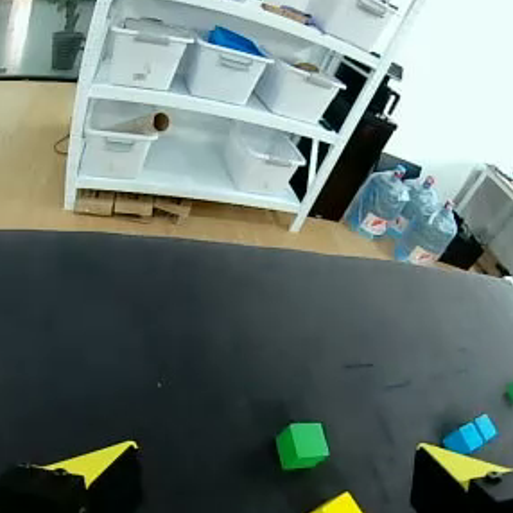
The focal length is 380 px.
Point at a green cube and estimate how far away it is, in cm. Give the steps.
Pixel: (304, 447)
Endpoints: (277, 446), (327, 446)
Size in pixels = 327 − 277 = 50 px
Real size ≈ 4.1 cm
Distance = focal length × real size ÷ size in pixels = 380 × 4.1 ÷ 50 = 31.2 cm
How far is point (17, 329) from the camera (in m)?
0.269
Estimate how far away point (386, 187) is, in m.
1.955
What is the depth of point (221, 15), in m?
1.281
